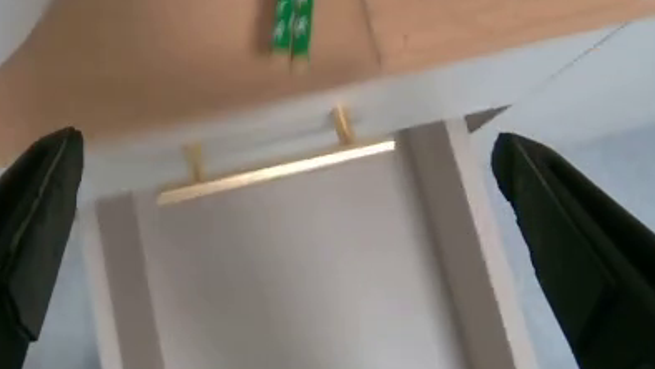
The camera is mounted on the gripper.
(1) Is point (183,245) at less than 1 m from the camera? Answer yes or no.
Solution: Yes
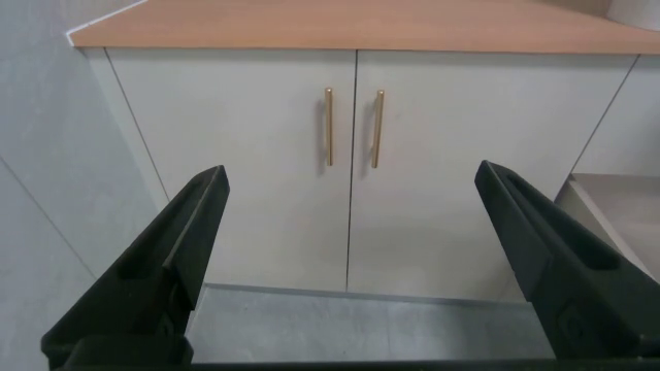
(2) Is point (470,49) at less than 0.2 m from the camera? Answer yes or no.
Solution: No
